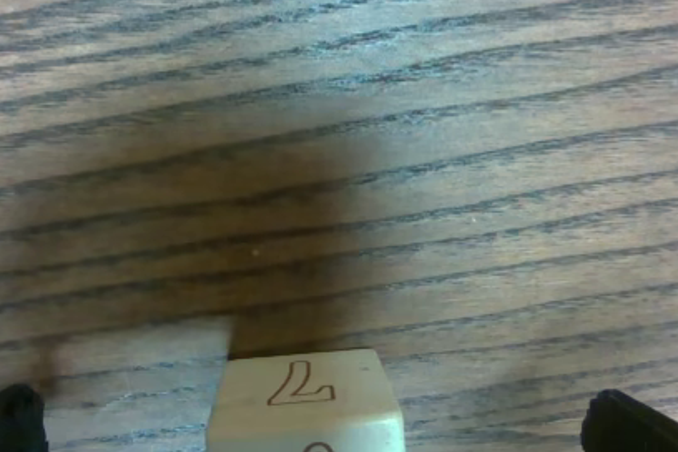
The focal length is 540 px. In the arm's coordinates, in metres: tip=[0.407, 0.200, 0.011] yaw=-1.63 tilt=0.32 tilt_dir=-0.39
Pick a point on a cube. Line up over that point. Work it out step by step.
Cube: at (304, 429)
Where the gripper would land: (326, 417)
Error right in the picture ≈ -0.005 m
Error up in the picture ≈ 0.006 m, after correcting for the viewing angle (in raw pixels, the point is below the landing spot)
Picture right, in the arm's axes = (cos(yaw), sin(yaw)) = (cos(-1.63), sin(-1.63)) = (-0.059, -0.998)
Picture up, in the arm's axes = (-sin(yaw), cos(yaw)) = (0.998, -0.059)
Move = error right × picture right + error up × picture up = -0.005 × (-0.059, -0.998) + 0.006 × (0.998, -0.059) = (0.006, 0.005) m
Target = tip + move = (0.407, 0.200) + (0.006, 0.005) = (0.413, 0.205) m
Length of the move = √(0.006² + 0.005²) = 0.008 m
Lined up to begin with (within 0.02 m)? 0.008 < 0.02, so yes
